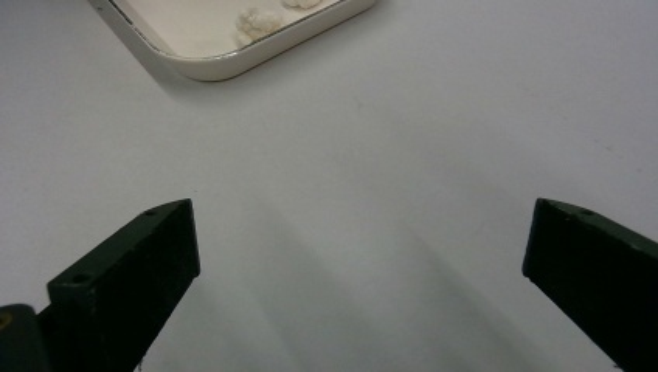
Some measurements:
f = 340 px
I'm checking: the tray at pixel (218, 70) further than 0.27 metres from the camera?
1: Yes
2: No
2
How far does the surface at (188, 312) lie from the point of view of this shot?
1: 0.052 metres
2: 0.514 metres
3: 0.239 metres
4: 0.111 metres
4
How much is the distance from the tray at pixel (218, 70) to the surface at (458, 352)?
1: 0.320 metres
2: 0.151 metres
2
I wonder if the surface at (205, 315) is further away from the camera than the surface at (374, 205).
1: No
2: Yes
1
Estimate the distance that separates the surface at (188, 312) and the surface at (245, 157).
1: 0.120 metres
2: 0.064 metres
2
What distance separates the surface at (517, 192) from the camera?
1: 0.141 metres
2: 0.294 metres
1
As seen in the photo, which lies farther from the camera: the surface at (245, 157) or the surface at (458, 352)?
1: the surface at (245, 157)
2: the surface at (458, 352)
1
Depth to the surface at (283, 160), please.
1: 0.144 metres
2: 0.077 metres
1
